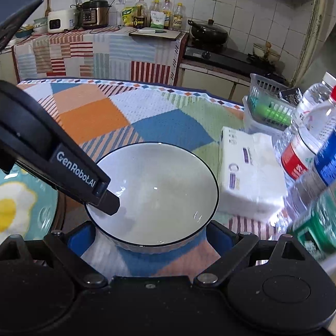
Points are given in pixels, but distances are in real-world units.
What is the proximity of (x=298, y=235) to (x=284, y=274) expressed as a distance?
0.14 meters

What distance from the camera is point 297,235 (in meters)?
0.16

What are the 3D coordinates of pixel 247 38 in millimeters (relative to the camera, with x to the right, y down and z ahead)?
(635, -993, 1155)

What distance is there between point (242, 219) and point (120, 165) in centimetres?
18.6

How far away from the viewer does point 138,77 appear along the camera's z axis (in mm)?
1145

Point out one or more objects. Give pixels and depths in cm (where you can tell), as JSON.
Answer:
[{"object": "clear basket", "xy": [267, 108]}, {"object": "white tissue pack", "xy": [250, 176], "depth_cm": 23.8}]

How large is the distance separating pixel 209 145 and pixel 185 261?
210 millimetres

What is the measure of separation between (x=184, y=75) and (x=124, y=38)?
1.427 ft

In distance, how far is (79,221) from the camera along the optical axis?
221mm

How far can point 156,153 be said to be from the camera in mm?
182

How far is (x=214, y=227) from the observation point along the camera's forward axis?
12.3cm

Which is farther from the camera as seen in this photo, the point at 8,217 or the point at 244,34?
the point at 244,34

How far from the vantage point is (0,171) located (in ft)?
0.70

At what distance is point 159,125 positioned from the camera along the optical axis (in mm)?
367

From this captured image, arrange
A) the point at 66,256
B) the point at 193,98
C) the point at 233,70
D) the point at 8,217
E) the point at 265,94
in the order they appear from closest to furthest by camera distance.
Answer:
the point at 66,256 → the point at 8,217 → the point at 265,94 → the point at 193,98 → the point at 233,70

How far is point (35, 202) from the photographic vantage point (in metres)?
0.20

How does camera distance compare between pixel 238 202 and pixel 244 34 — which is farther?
pixel 244 34

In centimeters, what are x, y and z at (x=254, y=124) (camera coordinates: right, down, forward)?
(16.4, -8.3, 33.5)
